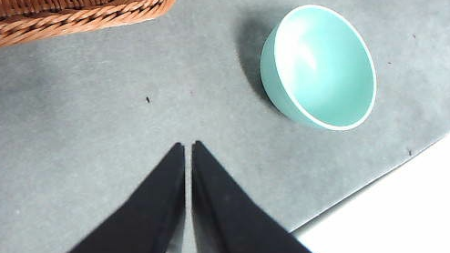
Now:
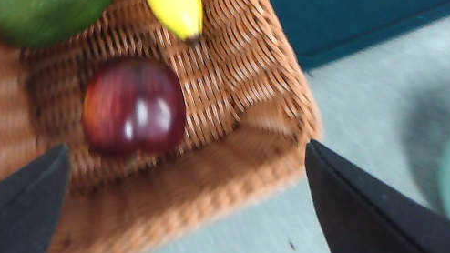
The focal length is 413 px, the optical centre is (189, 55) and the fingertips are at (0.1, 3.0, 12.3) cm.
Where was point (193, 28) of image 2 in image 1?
out of view
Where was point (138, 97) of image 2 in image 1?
out of view
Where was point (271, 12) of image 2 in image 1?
out of view
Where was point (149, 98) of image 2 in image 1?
out of view
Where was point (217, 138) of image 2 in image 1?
[94, 4]
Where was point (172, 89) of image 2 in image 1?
out of view
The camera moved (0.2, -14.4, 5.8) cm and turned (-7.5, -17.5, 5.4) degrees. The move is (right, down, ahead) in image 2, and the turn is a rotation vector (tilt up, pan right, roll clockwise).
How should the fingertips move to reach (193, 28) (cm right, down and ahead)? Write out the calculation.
Match in image 1: out of view, so can't triangulate
Depth ≈ 26.8 cm
Right of the camera = (x - centre x) * depth / focal length = (193 - 189) * 26.8 / 413 = 0.3 cm
Down from the camera = (y - centre y) * depth / focal length = (28 - 55) * 26.8 / 413 = -1.8 cm
From the fingertips = (right, down, depth) - fingertips = (0.3, -1.8, 26.8) - (0.1, 3.0, 12.3) = (0.2, -4.8, 14.5) cm
Between the fingers? no
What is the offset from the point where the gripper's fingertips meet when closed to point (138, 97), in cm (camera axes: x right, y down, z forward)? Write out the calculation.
Match in image 1: out of view, so can't triangulate
Depth ≈ 23.8 cm
Right of the camera = (x - centre x) * depth / focal length = (138 - 189) * 23.8 / 413 = -2.9 cm
Down from the camera = (y - centre y) * depth / focal length = (97 - 55) * 23.8 / 413 = 2.4 cm
From the fingertips = (right, down, depth) - fingertips = (-2.9, 2.4, 23.8) - (0.1, 3.0, 12.3) = (-3.0, -0.6, 11.5) cm
Between the fingers? no
